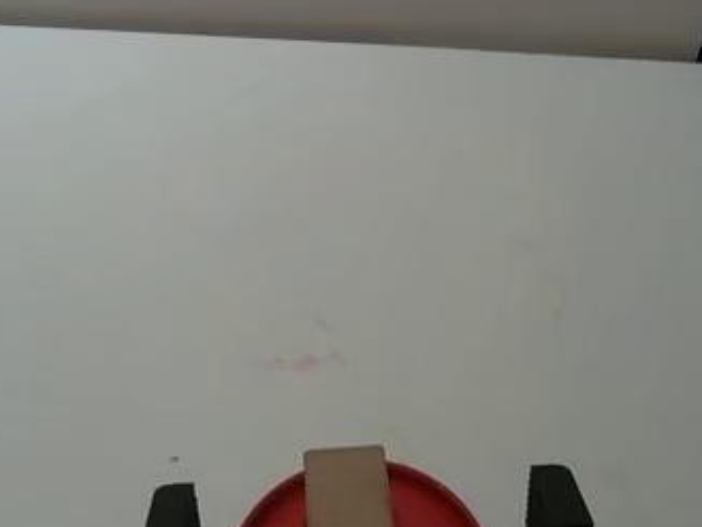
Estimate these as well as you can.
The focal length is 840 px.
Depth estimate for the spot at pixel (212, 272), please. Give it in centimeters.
30.3 centimeters.

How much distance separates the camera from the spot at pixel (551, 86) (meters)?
0.367 meters.

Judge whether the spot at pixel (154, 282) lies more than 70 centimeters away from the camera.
No.

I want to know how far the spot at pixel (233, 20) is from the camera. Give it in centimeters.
40.1 centimeters.

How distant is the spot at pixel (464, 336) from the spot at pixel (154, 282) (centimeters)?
11.1 centimeters.

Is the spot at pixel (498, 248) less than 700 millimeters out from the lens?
Yes.

